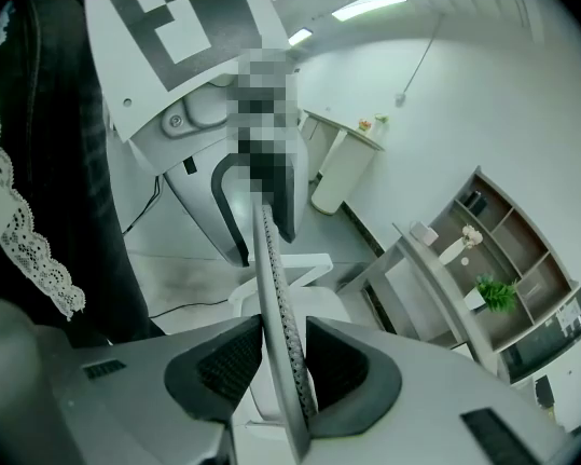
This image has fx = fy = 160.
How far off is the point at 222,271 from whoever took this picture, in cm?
Relative to the camera, the point at 222,271 sits at a depth of 80.9 cm.
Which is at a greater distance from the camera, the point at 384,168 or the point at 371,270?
Of the two, the point at 384,168 and the point at 371,270, the farther is the point at 384,168.
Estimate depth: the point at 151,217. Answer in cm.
Measured from the camera, the point at 151,217 is 76.8 cm away.
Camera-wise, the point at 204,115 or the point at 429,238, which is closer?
Between the point at 204,115 and the point at 429,238, the one closer to the camera is the point at 204,115.
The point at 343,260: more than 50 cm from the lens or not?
Yep.
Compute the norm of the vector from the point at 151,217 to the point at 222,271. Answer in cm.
Measured in 3D, the distance from the point at 151,217 to the point at 222,271 is 53.9 cm.
